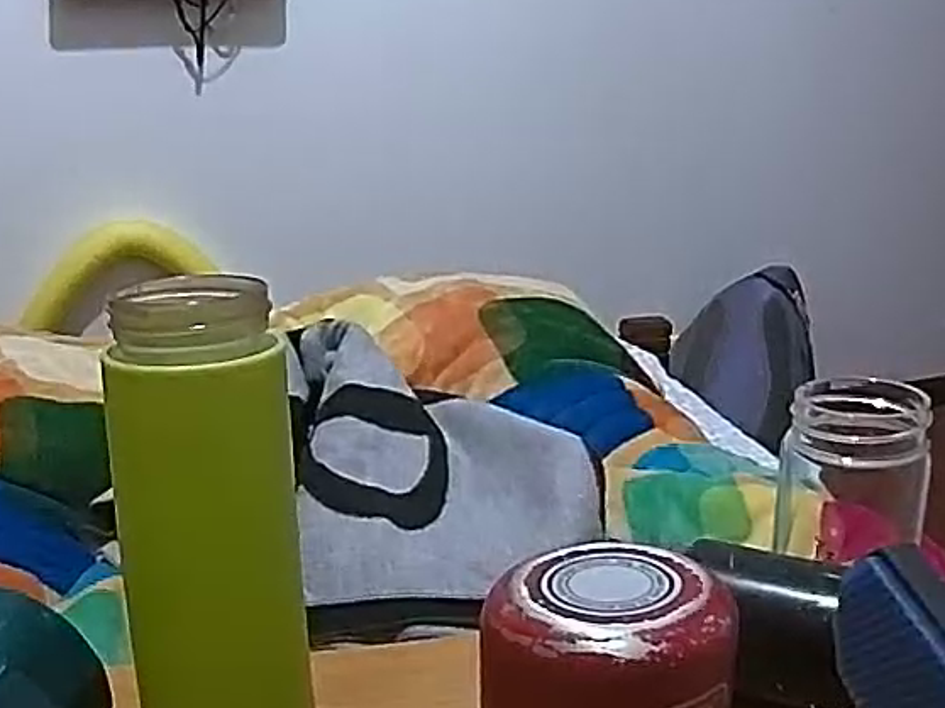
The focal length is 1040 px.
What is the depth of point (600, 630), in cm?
21.0
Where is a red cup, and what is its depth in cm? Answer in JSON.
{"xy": [610, 649], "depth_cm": 20.4}
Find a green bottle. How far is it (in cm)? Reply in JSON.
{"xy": [197, 366], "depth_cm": 31.1}
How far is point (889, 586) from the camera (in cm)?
9.9
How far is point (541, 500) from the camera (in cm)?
64.8
